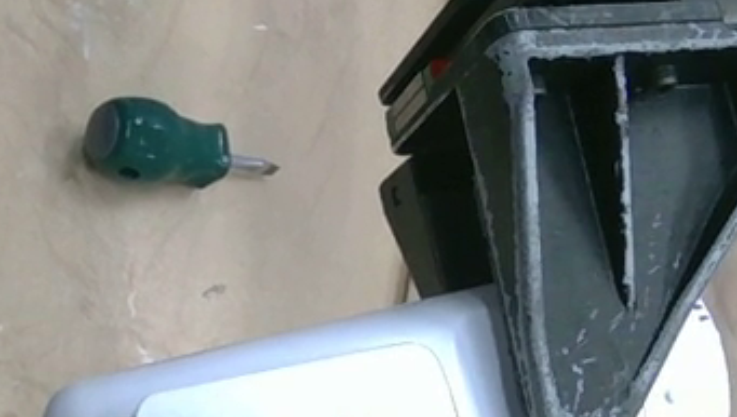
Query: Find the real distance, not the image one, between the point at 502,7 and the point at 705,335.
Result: ~8.0 centimetres.
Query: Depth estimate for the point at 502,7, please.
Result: ~18.7 centimetres.
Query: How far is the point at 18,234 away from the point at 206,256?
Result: ~8.3 centimetres.
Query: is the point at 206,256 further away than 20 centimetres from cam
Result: Yep.
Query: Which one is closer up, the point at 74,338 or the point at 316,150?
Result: The point at 74,338.
